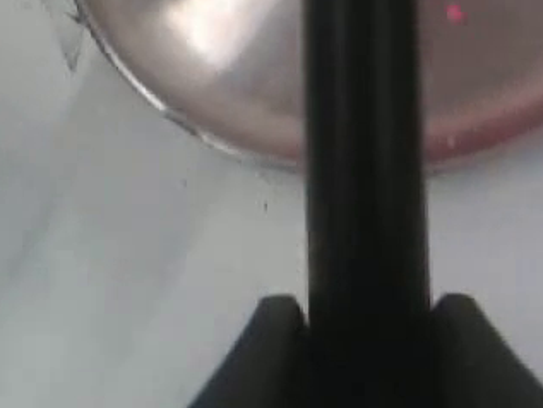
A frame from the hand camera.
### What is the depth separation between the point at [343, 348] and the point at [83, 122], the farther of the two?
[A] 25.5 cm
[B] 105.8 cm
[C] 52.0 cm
A

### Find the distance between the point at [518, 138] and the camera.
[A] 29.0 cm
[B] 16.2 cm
A

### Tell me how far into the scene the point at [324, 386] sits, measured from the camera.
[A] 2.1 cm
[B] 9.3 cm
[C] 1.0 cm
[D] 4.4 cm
B

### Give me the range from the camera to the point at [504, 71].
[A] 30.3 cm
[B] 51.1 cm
A

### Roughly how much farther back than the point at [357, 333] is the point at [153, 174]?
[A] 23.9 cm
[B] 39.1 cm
A

